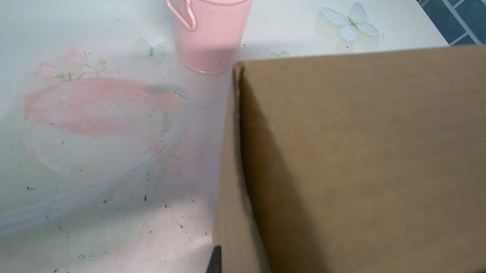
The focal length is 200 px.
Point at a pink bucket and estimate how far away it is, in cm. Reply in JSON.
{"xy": [212, 9], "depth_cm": 19.9}
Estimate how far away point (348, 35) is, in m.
0.370
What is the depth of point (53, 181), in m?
0.207
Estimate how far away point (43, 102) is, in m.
0.234
